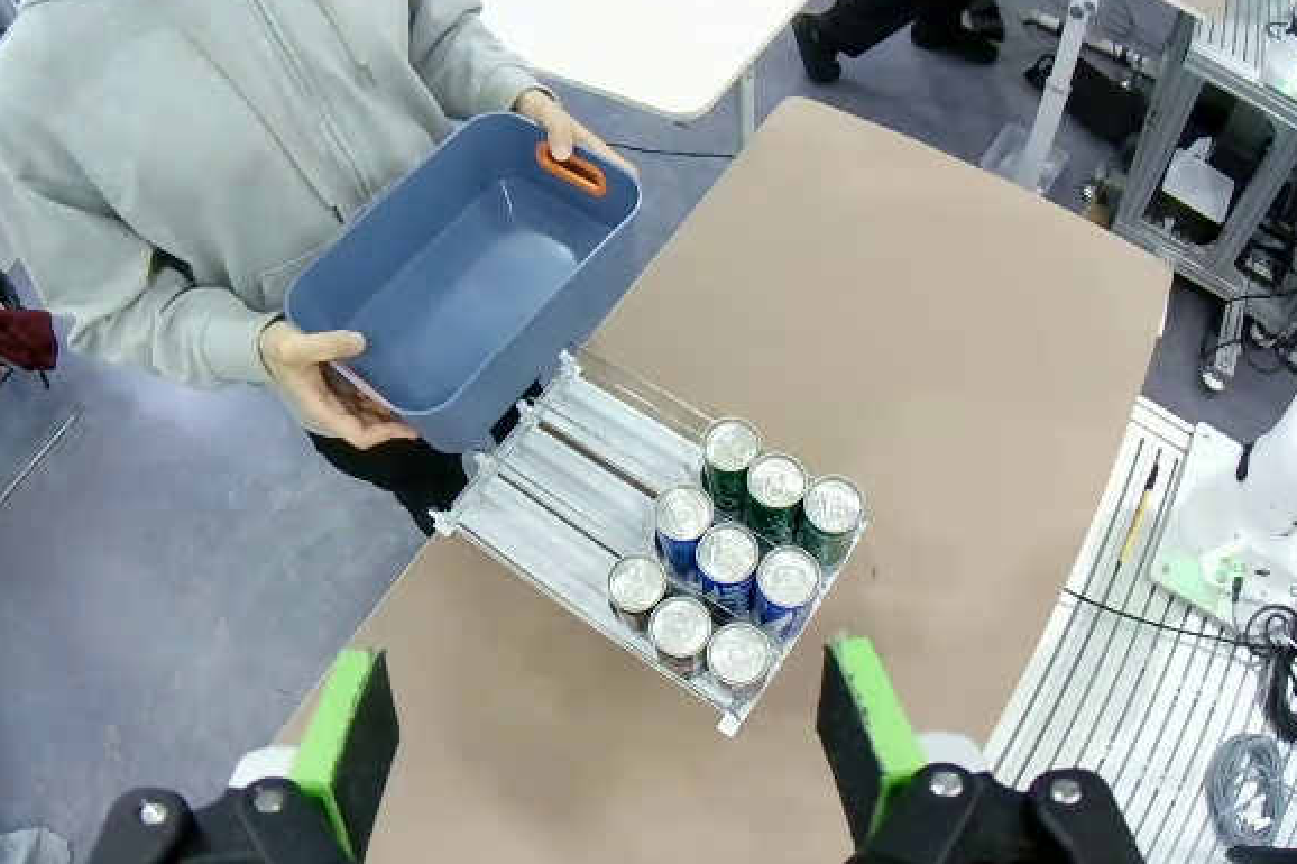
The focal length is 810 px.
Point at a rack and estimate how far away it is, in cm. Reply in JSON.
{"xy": [557, 501], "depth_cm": 84.4}
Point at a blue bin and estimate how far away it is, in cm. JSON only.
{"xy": [494, 256], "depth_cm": 76.1}
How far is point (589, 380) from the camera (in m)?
0.907
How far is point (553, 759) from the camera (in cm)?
72.6
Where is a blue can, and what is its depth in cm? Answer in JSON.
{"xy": [728, 553], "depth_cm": 65.1}
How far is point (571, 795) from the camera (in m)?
0.707
